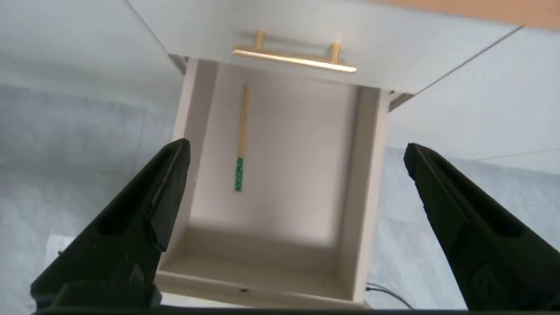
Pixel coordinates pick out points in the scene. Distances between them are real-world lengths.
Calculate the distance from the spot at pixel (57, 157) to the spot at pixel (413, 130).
Approx. 111.3 centimeters.

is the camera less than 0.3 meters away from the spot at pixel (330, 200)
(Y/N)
N.

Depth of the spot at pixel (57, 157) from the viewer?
Approx. 96.4 centimeters.

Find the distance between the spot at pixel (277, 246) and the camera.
Approx. 60.0 centimeters.

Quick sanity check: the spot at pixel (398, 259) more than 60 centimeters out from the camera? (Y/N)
Y.

